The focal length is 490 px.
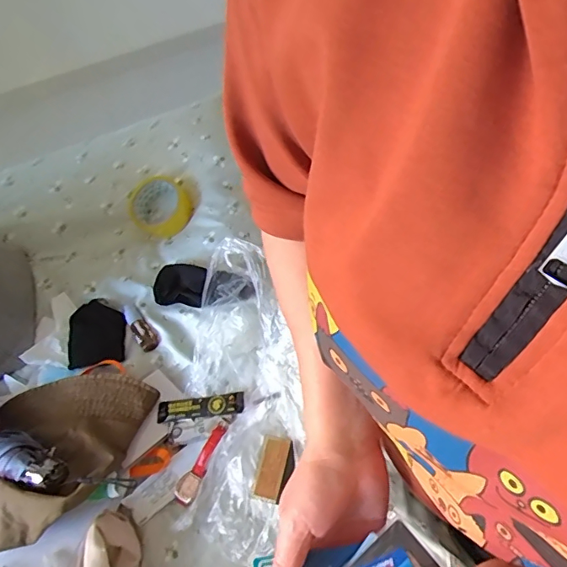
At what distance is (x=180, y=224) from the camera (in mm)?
824

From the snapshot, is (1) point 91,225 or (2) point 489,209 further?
(1) point 91,225

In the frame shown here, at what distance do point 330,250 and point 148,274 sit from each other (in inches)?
24.66

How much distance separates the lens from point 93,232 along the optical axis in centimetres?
84.1

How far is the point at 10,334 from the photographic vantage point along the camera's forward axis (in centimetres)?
73.5

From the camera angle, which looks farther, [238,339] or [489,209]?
[238,339]

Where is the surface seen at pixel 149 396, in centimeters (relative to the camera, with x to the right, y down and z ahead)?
(-18.7, 15.8, 68.3)

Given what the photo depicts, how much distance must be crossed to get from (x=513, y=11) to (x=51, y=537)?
71.1 cm

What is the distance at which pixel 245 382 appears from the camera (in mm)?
683

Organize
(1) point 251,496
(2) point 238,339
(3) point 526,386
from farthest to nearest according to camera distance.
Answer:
(2) point 238,339 > (1) point 251,496 > (3) point 526,386

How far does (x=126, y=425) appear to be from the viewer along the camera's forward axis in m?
0.66

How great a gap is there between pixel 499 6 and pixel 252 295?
578 millimetres

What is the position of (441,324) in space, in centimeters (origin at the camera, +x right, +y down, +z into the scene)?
(6.0, 1.6, 18.1)

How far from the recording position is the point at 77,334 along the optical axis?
0.73 meters

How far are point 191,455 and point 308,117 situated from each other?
535mm

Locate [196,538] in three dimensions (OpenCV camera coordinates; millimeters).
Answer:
(-111, 326, 616)

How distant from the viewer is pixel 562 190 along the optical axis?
148 mm

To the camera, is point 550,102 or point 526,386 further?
point 526,386

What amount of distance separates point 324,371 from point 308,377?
0.51 inches

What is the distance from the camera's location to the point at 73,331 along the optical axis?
737 mm

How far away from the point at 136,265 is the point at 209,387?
25.6cm

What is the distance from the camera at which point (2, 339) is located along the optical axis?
2.369ft

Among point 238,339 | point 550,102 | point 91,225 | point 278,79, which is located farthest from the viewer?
point 91,225
